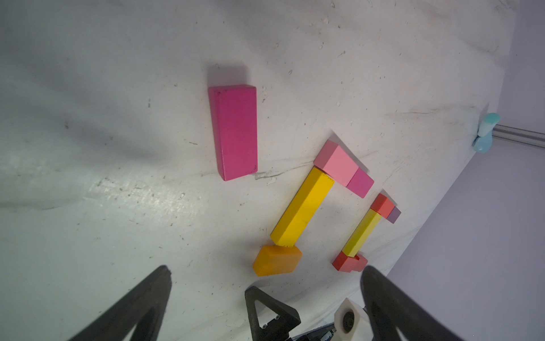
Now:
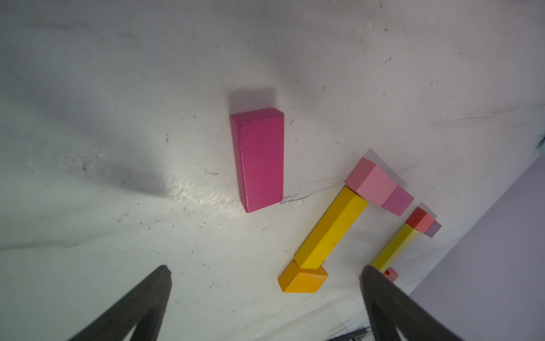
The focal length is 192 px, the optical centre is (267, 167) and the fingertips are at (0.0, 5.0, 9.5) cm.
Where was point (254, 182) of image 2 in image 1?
[231, 152]
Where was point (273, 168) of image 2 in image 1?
[248, 138]
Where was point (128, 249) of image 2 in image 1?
[106, 217]
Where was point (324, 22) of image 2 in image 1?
[289, 14]
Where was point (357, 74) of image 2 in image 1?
[318, 63]
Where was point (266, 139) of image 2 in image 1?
[240, 109]
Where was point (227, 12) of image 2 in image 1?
out of view
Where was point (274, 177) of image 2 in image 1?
[249, 147]
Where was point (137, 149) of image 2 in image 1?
[120, 113]
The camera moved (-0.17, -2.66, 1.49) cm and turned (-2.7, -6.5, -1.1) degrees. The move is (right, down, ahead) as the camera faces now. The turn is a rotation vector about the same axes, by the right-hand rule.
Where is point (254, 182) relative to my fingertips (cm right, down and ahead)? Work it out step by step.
In image 1: (231, 152)
Lens distortion: small
Corrected for the turn = (231, 152) rotated by (2.7, 6.5, 1.1) degrees = (253, 143)
Parallax in y = 143 - 182 = -39 px
Pixels from centre = 143 - 167 = -24 px
Depth = (focal length * move down - pixels from centre * move ahead) / parallax = (192 * (-2.66) - (-24) * 1.49) / (-39) = (-510.72 - (-35.76)) / (-39) = -474.96 / (-39) = 12.2 cm
Right of the camera = (x - centre x) * depth / focal length = (254 - 267) * 12.2 / 192 = -0.8 cm
Down from the camera = (y - centre y) * depth / focal length = (182 - 167) * 12.2 / 192 = 1.0 cm
From the fingertips = (right, down, depth) - fingertips = (-0.8, 1.0, 12.2) - (0.0, 5.0, 9.5) = (-0.8, -4.0, 2.7) cm
If I closed now, would that point be between the fingertips? no
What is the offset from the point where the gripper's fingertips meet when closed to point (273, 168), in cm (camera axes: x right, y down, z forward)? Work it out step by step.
In image 1: (248, 138)
Lens distortion: small
Corrected for the turn = (248, 138) rotated by (2.7, 6.5, 1.1) degrees = (270, 129)
Parallax in y = 129 - 168 = -39 px
Pixels from centre = 129 - 167 = -38 px
Depth = (focal length * move down - pixels from centre * move ahead) / parallax = (192 * (-2.66) - (-38) * 1.49) / (-39) = (-510.72 - (-56.62)) / (-39) = -454.1 / (-39) = 11.6 cm
Right of the camera = (x - centre x) * depth / focal length = (273 - 267) * 11.6 / 192 = 0.4 cm
Down from the camera = (y - centre y) * depth / focal length = (168 - 167) * 11.6 / 192 = 0.1 cm
From the fingertips = (right, down, depth) - fingertips = (0.4, 0.1, 11.6) - (0.0, 5.0, 9.5) = (0.4, -4.9, 2.1) cm
If I closed now, would that point be between the fingertips? no
